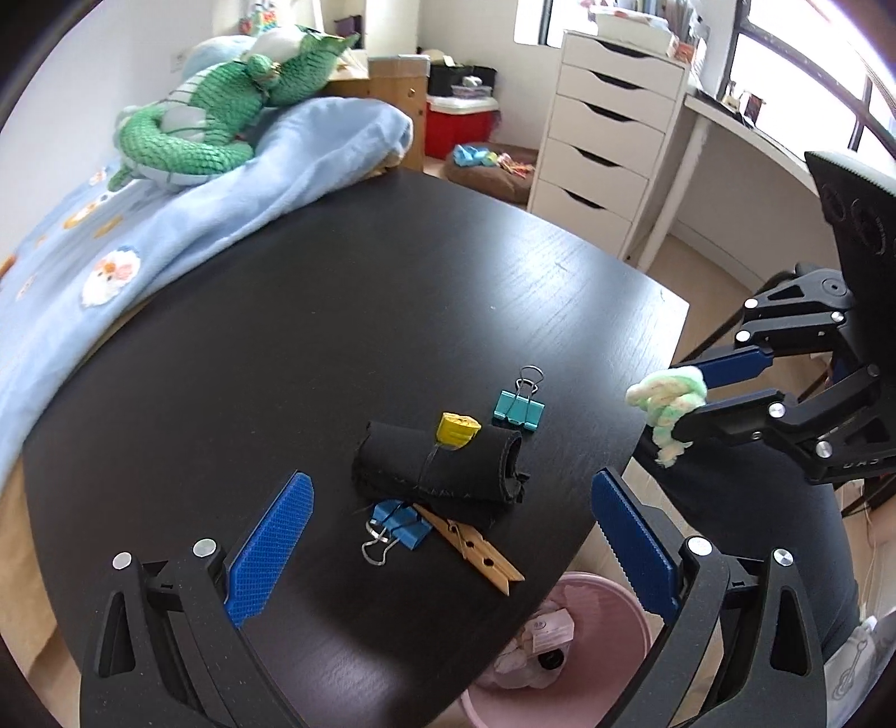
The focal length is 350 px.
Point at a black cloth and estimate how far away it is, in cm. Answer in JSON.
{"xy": [468, 484], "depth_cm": 12.4}
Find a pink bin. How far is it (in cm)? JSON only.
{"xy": [611, 643], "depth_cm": 30.3}
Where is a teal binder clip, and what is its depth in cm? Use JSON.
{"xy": [514, 407], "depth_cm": 18.6}
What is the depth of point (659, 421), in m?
0.12
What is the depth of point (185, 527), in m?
0.14
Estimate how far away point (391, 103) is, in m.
0.34
